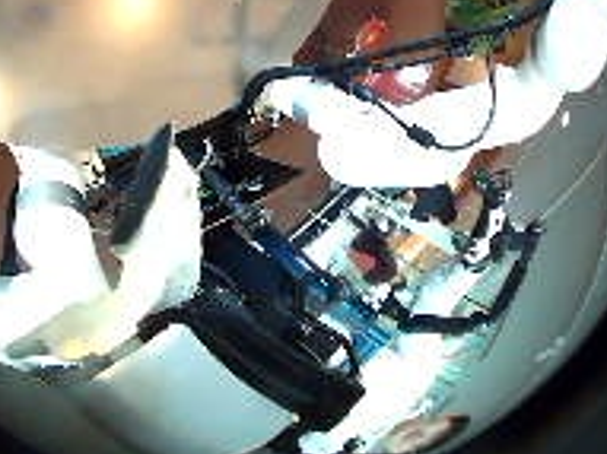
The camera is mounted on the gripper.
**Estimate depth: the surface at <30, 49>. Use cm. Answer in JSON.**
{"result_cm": 10.0}

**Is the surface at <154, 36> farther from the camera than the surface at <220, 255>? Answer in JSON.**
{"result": false}

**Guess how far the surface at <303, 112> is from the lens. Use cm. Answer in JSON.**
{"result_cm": 40.5}

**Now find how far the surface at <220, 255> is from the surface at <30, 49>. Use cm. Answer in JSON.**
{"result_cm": 78.5}

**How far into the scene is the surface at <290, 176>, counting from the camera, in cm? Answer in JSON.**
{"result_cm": 50.1}

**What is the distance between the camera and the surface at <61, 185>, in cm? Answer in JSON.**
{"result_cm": 21.2}

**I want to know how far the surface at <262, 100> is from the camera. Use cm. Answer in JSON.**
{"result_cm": 45.1}

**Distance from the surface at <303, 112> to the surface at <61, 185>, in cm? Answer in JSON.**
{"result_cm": 38.9}

